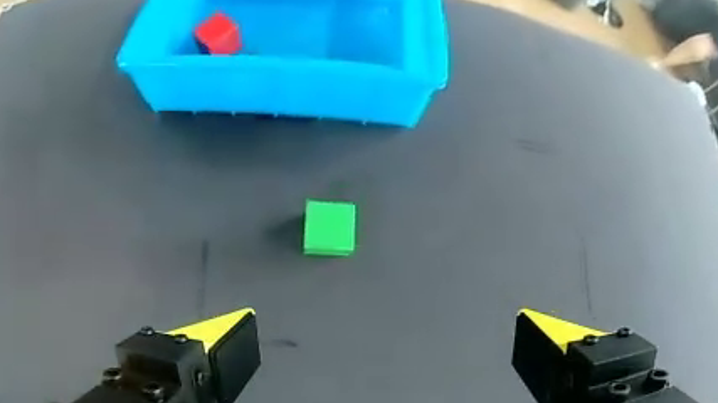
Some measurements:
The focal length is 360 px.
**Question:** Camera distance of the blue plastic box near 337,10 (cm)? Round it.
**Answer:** I'd estimate 31 cm.

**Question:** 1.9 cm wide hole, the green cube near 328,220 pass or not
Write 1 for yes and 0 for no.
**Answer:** 0

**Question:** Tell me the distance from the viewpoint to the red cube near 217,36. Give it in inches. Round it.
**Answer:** Looks like 9 in.

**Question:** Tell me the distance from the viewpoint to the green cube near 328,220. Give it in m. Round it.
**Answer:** Close to 0.21 m.

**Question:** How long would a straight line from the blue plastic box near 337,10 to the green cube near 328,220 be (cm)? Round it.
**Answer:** It's about 21 cm.

